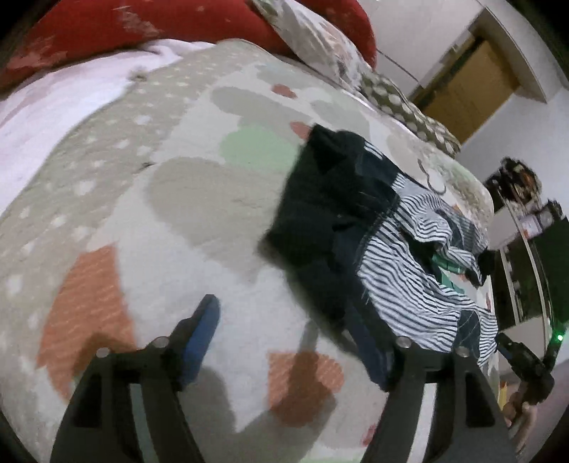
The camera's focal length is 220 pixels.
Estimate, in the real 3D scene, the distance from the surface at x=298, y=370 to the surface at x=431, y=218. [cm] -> Straight line: 23.5 centimeters.
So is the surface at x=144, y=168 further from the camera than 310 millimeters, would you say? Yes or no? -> No.
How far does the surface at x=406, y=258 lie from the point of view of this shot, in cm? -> 19.5 centimeters.
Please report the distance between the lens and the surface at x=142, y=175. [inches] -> That's 5.6 inches.
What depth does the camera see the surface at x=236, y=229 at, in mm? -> The camera is 154 millimeters from the surface at x=236, y=229.
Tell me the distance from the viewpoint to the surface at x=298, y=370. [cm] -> Maybe 12.1 centimeters.
